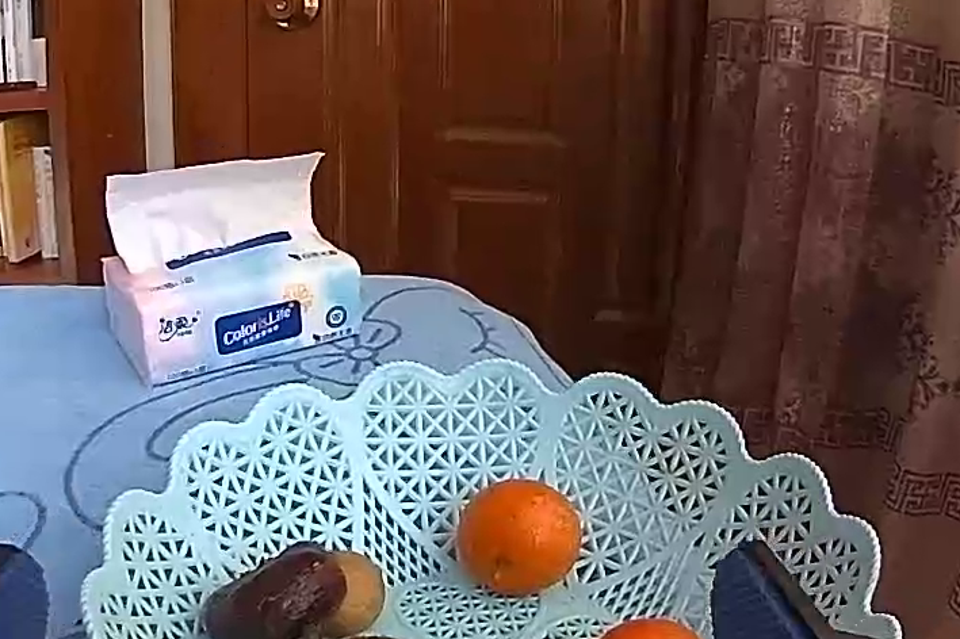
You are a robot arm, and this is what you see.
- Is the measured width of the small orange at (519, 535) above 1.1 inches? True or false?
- true
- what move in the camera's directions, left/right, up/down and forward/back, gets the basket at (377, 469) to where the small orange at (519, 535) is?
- 1.7 inches to the right, 0.5 inches down, 1.8 inches back
